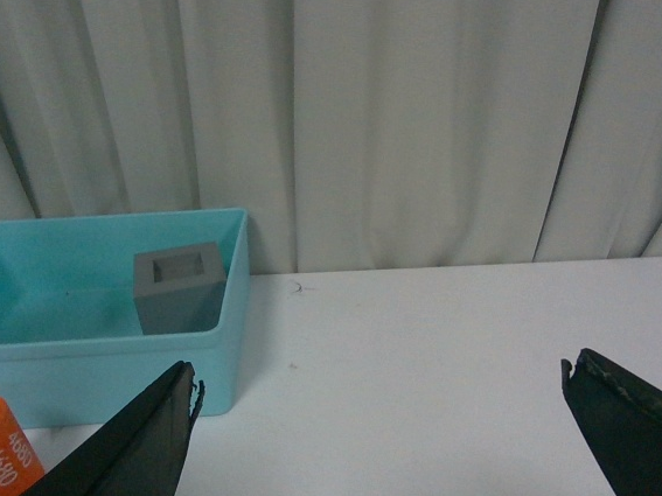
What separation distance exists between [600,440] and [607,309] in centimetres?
52.9

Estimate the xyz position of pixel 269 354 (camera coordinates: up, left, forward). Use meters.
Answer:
(-0.111, 0.065, 0.483)

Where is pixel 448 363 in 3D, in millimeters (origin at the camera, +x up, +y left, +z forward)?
(-118, -120, 470)

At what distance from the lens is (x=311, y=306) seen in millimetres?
554

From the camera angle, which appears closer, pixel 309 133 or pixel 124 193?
pixel 309 133

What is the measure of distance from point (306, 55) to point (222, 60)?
0.278 feet

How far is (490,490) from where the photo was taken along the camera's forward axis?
350 millimetres

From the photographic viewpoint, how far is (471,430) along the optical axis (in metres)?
0.399

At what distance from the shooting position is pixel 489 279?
60.1 cm

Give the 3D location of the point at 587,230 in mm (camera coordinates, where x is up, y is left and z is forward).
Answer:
(23, -333, 604)

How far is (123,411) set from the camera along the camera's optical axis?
0.080m

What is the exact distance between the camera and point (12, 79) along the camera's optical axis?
48.4cm

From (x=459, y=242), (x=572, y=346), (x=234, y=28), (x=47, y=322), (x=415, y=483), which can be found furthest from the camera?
(x=459, y=242)

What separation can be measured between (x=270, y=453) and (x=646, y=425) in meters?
0.349

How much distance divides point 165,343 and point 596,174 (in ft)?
1.676

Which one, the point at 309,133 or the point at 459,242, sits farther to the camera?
the point at 459,242

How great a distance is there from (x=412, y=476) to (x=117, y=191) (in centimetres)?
45.0

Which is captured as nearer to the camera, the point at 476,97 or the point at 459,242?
the point at 476,97

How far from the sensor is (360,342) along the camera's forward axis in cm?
49.8

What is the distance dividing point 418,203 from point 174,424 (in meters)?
0.521

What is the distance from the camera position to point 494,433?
396 mm

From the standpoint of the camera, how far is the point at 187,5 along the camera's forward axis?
0.432m

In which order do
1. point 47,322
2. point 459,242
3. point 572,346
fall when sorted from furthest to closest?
point 459,242
point 47,322
point 572,346
